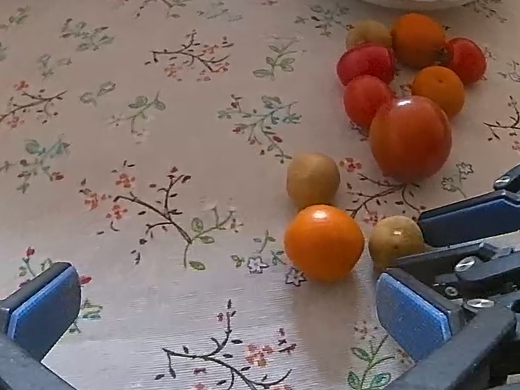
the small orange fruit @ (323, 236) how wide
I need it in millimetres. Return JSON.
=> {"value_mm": 33}
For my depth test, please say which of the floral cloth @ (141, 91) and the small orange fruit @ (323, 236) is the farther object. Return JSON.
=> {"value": "floral cloth"}
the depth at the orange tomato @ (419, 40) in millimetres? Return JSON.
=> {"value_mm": 287}
